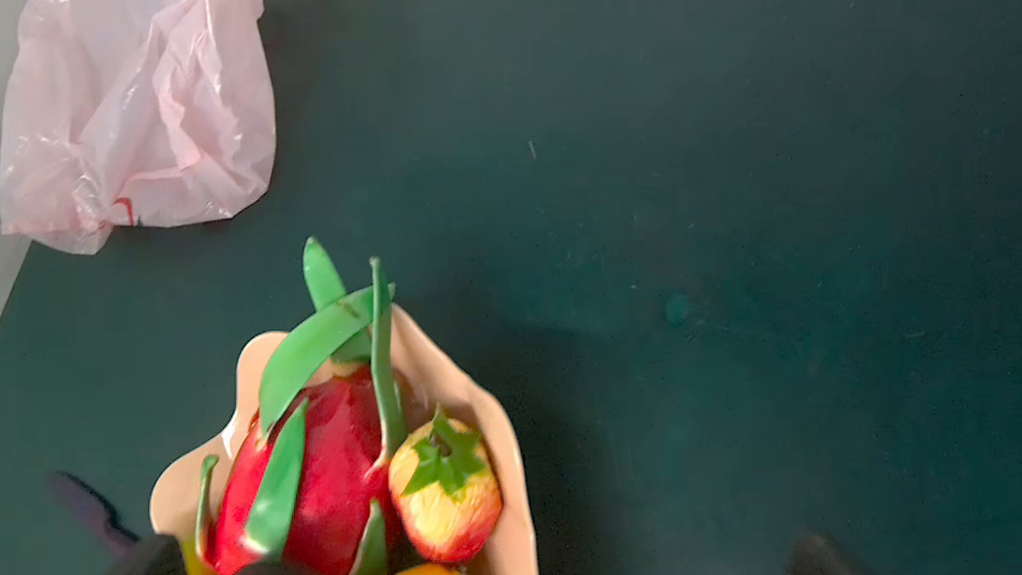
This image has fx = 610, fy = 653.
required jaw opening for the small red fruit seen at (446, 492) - 0.045 m.
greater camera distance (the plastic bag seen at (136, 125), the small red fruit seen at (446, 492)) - The plastic bag.
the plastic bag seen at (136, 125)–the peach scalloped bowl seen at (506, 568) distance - 0.440 m.
